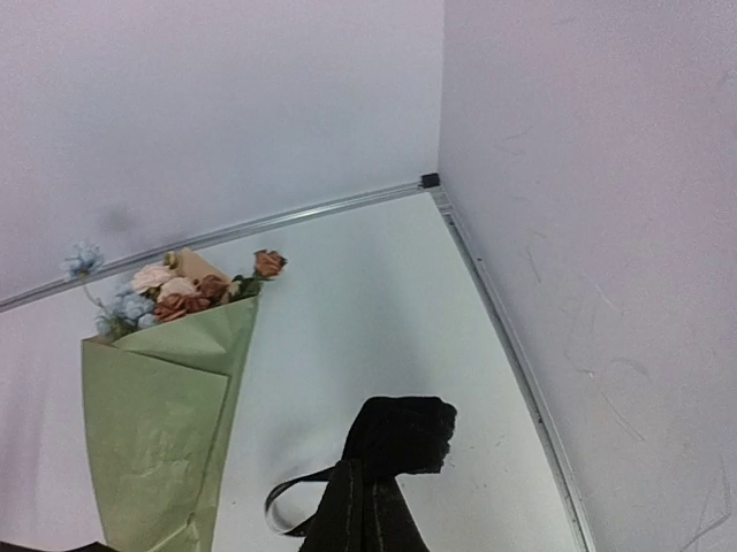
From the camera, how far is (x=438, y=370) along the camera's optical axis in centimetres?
47.9

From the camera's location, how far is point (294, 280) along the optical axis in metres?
0.577

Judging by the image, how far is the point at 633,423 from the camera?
280mm

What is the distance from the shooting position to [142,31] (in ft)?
1.200

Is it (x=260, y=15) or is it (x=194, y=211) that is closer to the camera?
(x=260, y=15)

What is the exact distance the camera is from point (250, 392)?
19.02 inches

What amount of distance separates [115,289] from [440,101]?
623 millimetres

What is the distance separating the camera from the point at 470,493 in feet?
1.278

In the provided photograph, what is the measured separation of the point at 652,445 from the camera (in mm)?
255

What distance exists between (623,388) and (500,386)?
0.181 metres

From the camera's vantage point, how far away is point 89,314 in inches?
22.66

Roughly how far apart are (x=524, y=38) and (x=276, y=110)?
1.129ft

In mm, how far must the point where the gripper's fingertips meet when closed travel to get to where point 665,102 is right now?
264

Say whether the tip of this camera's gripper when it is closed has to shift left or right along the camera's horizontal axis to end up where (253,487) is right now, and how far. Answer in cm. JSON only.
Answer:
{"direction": "left", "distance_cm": 12.8}

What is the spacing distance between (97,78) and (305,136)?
31.5cm

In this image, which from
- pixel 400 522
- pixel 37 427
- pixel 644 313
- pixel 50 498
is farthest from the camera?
pixel 37 427

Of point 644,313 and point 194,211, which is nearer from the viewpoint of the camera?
point 644,313

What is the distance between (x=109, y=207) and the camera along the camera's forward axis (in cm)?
55.9

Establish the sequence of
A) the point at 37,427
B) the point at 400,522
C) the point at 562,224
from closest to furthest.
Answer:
the point at 400,522 < the point at 562,224 < the point at 37,427

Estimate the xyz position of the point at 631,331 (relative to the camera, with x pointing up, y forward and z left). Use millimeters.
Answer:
(-46, 274, -225)

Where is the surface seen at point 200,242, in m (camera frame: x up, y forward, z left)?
(0.059, 0.640, 0.272)

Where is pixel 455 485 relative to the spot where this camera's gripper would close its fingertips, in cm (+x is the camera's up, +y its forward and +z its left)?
(-18.5, 30.3, -10.5)

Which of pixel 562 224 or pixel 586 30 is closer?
pixel 586 30

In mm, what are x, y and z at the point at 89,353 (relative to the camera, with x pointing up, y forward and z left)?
(-109, 467, 385)

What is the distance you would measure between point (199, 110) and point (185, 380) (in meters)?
0.357

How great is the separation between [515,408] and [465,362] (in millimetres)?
86

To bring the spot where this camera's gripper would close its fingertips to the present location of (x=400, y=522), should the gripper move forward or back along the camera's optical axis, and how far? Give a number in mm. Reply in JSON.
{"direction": "back", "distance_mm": 29}
